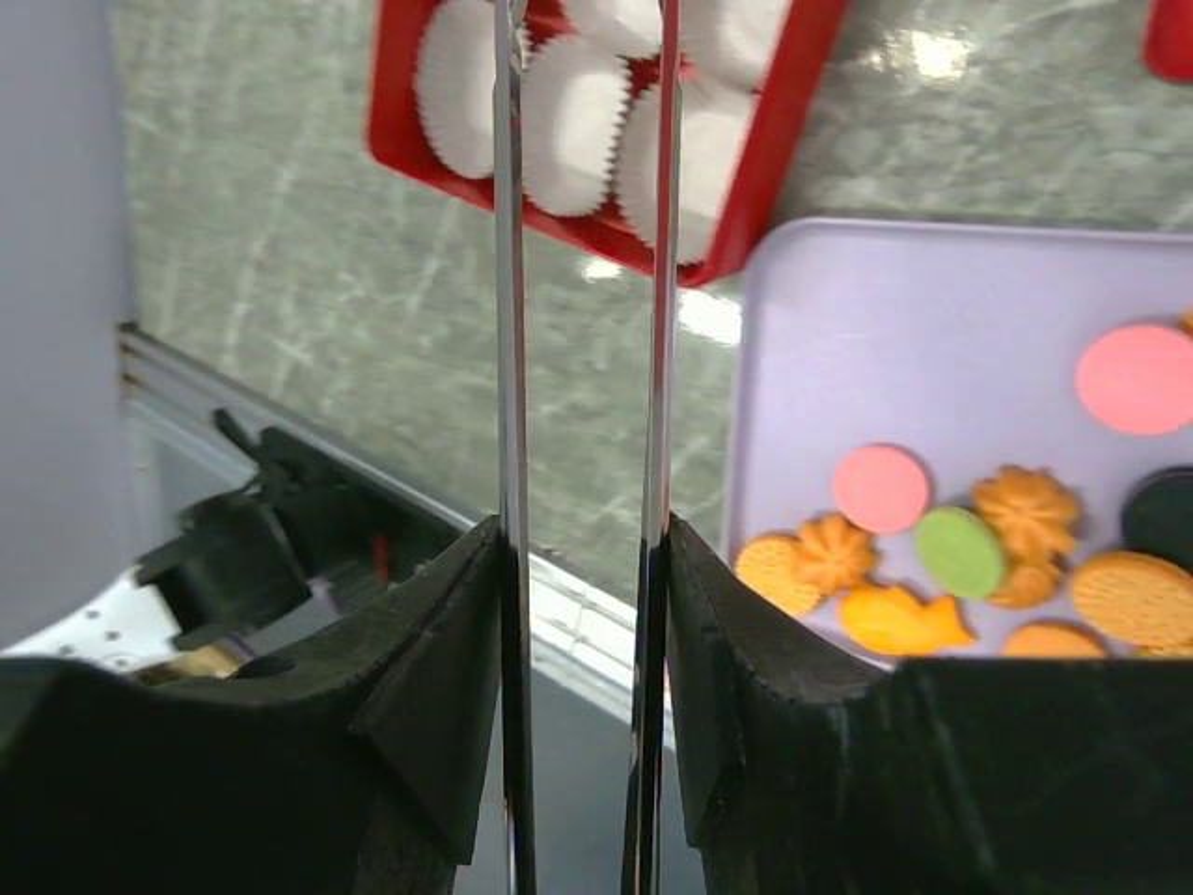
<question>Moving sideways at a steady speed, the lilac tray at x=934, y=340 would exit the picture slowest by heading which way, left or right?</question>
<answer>left</answer>
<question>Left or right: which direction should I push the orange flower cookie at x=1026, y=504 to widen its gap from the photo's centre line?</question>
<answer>right</answer>
